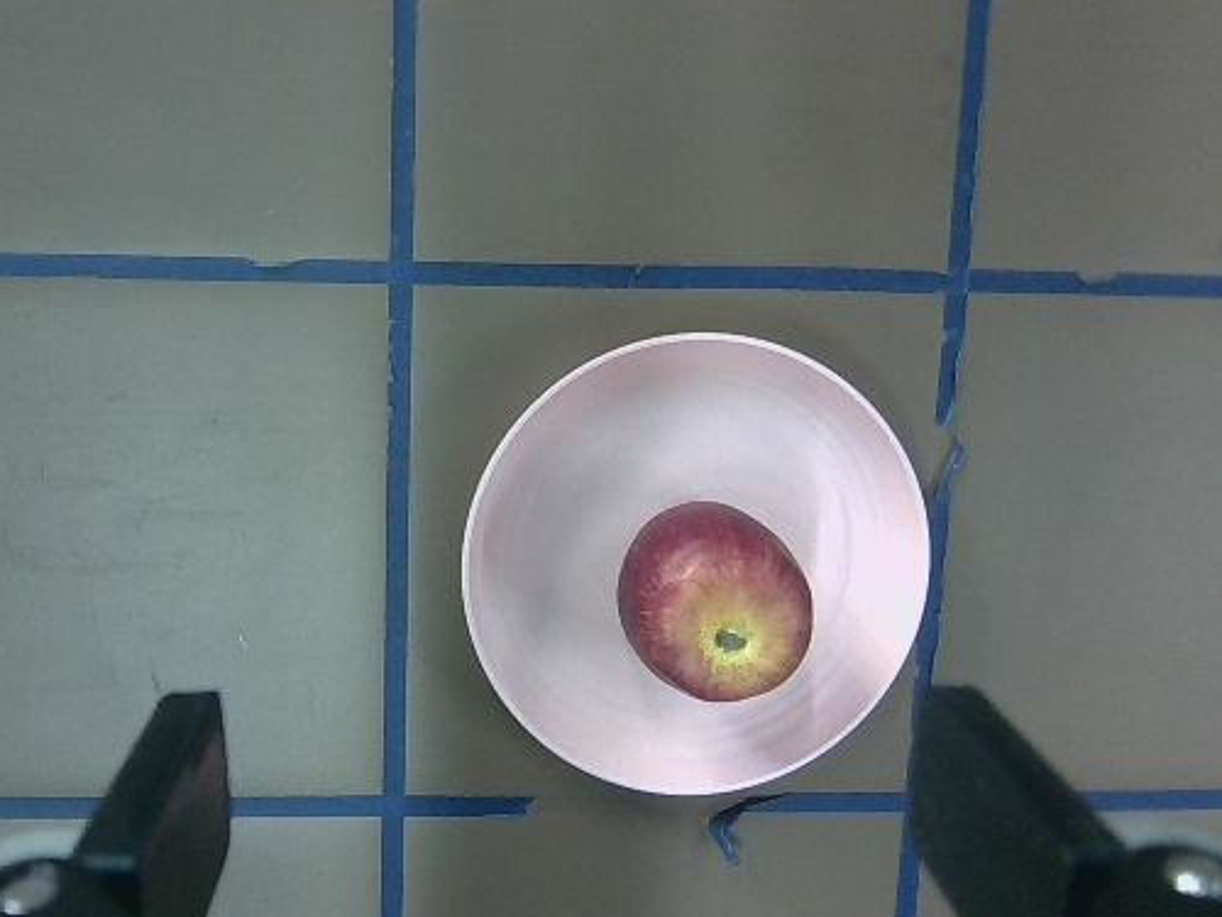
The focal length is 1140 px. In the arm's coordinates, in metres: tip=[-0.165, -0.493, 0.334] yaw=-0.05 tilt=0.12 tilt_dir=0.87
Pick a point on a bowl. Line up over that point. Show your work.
Bowl: at (663, 421)
Going straight down, the gripper lands at: (475, 444)
Error right in the image ~ 0.080 m
Error up in the image ~ 0.009 m
Image right, in the arm's axes = (cos(yaw), sin(yaw)) = (cos(-0.05), sin(-0.05)) = (0.999, -0.050)
Image up, in the arm's axes = (-sin(yaw), cos(yaw)) = (0.050, 0.999)
Move = error right * image right + error up * image up = 0.080 * (0.999, -0.050) + 0.009 * (0.050, 0.999) = (0.080, 0.005) m
Goal = tip + move = (-0.165, -0.493) + (0.080, 0.005) = (-0.085, -0.488) m
Distance to move = sqrt(0.080**2 + 0.005**2) = 0.080 m
Lined up already (within 0.02 m)? 0.080 >= 0.02, so no
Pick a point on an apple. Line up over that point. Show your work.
Apple: at (712, 590)
Going straight down, the gripper lands at: (475, 444)
Error right in the image ~ 0.084 m
Error up in the image ~ -0.048 m
Image right, in the arm's axes = (cos(yaw), sin(yaw)) = (cos(-0.05), sin(-0.05)) = (0.999, -0.050)
Image up, in the arm's axes = (-sin(yaw), cos(yaw)) = (0.050, 0.999)
Move = error right * image right + error up * image up = 0.084 * (0.999, -0.050) + (-0.048) * (0.050, 0.999) = (0.082, -0.052) m
Goal = tip + move = (-0.165, -0.493) + (0.082, -0.052) = (-0.083, -0.545) m
Distance to move = sqrt(0.082**2 + (-0.052)**2) = 0.097 m
Lined up already (within 0.02 m)? 0.097 >= 0.02, so no
